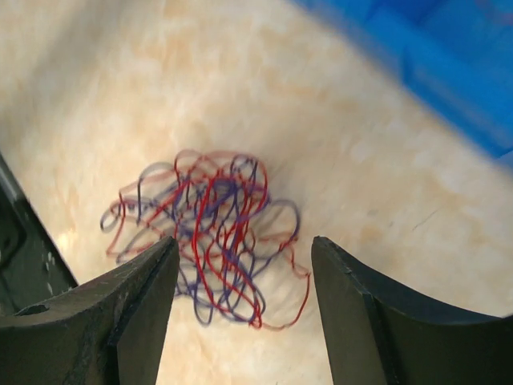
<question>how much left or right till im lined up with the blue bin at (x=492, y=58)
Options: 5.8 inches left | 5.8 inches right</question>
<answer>5.8 inches right</answer>
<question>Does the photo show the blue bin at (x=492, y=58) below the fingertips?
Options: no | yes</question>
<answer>no</answer>
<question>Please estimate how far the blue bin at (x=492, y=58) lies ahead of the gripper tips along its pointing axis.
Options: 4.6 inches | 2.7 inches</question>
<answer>4.6 inches</answer>
